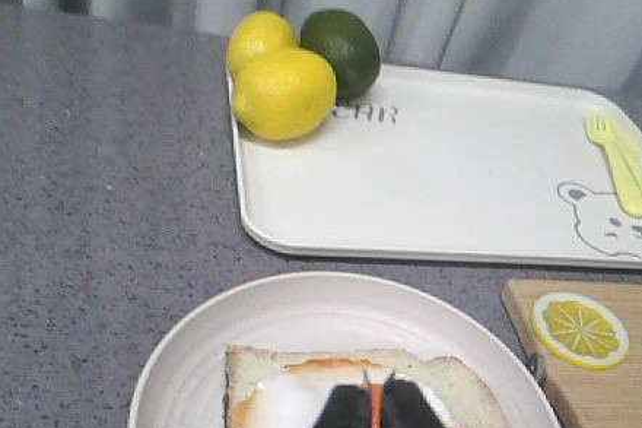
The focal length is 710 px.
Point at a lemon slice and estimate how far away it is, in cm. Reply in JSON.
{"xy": [574, 325], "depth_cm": 42.1}
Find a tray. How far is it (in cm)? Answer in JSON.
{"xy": [451, 167], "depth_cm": 56.2}
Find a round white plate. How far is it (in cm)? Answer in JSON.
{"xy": [295, 310], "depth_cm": 38.9}
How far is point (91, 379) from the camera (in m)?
0.34
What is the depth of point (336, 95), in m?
0.54
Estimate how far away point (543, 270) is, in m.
0.48
